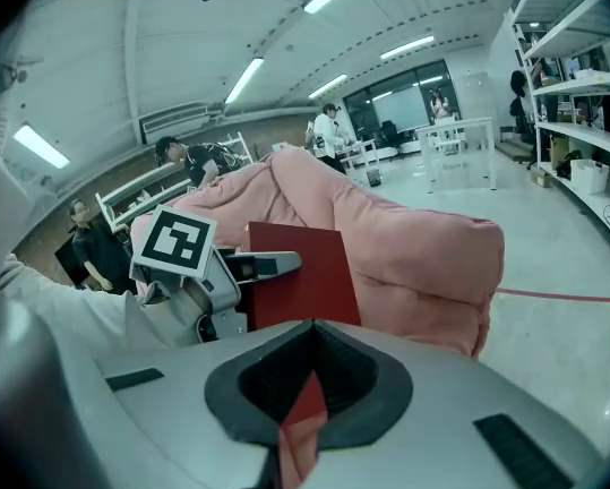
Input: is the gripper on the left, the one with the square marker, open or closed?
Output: Closed on an object.
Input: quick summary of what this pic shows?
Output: A gripper-mounted camera view of a second gripper with a square marker holding a flat red object against pink padded furniture, in a bright room with people and shelves behind.
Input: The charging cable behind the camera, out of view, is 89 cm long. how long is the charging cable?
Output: The charging cable is 89 cm long.
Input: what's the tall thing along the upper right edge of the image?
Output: It's a white shelving unit with items on it.
Input: Distance from the point seen at (418, 258) to the book seen at (303, 275)? (Unit: centimeters) A rough figure will do.
Output: Approx. 22cm
Input: Guess how far the point seen at (418, 258) is from the lens. (Unit: centimeters) A rough figure will do.
Output: Approx. 28cm
